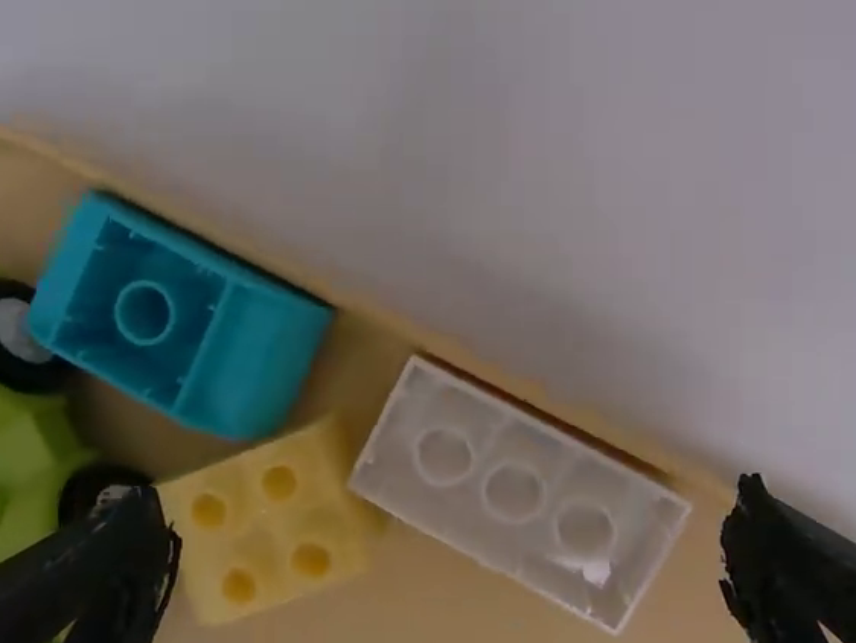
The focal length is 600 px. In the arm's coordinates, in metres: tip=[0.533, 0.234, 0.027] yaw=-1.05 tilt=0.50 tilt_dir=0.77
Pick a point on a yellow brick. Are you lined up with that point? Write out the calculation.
Yellow brick: at (261, 520)
Going straight down, the gripper lands at: (460, 477)
Error right in the picture ≈ -0.040 m
Error up in the picture ≈ -0.008 m
Picture right, in the arm's axes = (cos(yaw), sin(yaw)) = (cos(-1.05), sin(-1.05)) = (0.498, -0.867)
Picture up, in the arm's axes = (-sin(yaw), cos(yaw)) = (0.867, 0.498)
Move = error right · picture right + error up · picture up = -0.040 · (0.498, -0.867) + (-0.008) · (0.867, 0.498) = (-0.027, 0.031) m
New position = tip + move = (0.533, 0.234) + (-0.027, 0.031) = (0.506, 0.265) m
Length of the move = √((-0.027)² + 0.031²) = 0.041 m
Lined up (within 0.02 m)? 0.041 ≥ 0.02, so no
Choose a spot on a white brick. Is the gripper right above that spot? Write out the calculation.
White brick: at (518, 491)
Going straight down, the gripper lands at: (460, 477)
Error right in the picture ≈ 0.011 m
Error up in the picture ≈ -0.003 m
Picture right, in the arm's axes = (cos(yaw), sin(yaw)) = (cos(-1.05), sin(-1.05)) = (0.498, -0.867)
Picture up, in the arm's axes = (-sin(yaw), cos(yaw)) = (0.867, 0.498)
Move = error right · picture right + error up · picture up = 0.011 · (0.498, -0.867) + (-0.003) · (0.867, 0.498) = (0.003, -0.011) m
New position = tip + move = (0.533, 0.234) + (0.003, -0.011) = (0.536, 0.223) m
Length of the move = √(0.003² + (-0.011)²) = 0.011 m
Lined up (within 0.02 m)? 0.011 < 0.02, so yes
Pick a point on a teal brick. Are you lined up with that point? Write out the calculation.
Teal brick: at (175, 320)
Going straight down, the gripper lands at: (460, 477)
Error right in the picture ≈ -0.056 m
Error up in the picture ≈ 0.033 m
Picture right, in the arm's axes = (cos(yaw), sin(yaw)) = (cos(-1.05), sin(-1.05)) = (0.498, -0.867)
Picture up, in the arm's axes = (-sin(yaw), cos(yaw)) = (0.867, 0.498)
Move = error right · picture right + error up · picture up = -0.056 · (0.498, -0.867) + 0.033 · (0.867, 0.498) = (0.001, 0.065) m
New position = tip + move = (0.533, 0.234) + (0.001, 0.065) = (0.534, 0.299) m
Length of the move = √(0.001² + 0.065²) = 0.065 m
Lined up (within 0.02 m)? 0.065 ≥ 0.02, so no
